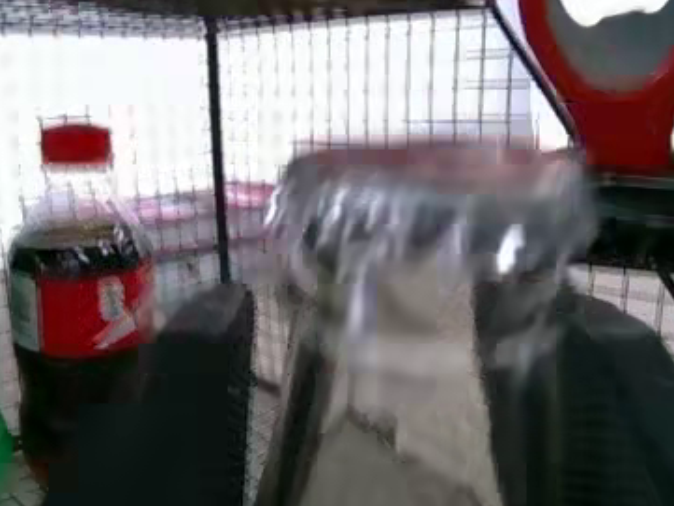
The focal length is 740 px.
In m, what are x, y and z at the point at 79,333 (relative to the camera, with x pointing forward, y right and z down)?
(0.320, -0.112, 0.035)

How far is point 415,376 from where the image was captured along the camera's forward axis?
0.082 m

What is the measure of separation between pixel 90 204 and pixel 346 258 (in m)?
0.251

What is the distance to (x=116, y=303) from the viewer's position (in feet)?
1.062

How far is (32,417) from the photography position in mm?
338

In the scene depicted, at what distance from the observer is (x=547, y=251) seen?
0.084 metres

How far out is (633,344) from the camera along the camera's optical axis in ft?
0.261

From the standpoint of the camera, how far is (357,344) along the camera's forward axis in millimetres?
83

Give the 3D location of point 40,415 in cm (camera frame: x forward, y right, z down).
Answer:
(33.5, -13.6, 7.5)

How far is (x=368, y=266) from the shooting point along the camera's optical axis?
8.3 centimetres

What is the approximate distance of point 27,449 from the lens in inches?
13.56

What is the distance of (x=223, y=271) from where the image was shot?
0.461m

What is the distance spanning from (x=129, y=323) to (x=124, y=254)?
0.032 metres

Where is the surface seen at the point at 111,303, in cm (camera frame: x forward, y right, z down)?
(32.2, -9.9, 2.2)
